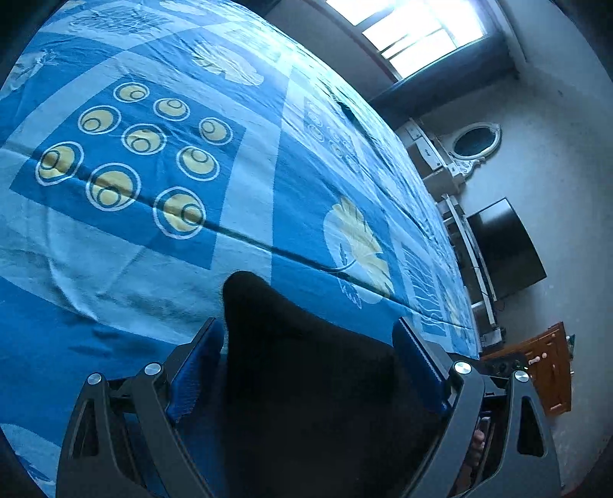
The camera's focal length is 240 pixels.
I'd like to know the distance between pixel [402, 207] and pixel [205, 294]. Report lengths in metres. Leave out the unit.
0.505

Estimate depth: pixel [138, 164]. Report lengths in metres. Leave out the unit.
0.110

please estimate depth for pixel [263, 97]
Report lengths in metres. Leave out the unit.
0.267

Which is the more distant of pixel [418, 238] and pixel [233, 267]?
pixel [418, 238]

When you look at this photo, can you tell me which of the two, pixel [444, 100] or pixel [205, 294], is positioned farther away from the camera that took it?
pixel [444, 100]

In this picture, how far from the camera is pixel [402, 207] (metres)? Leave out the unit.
0.514

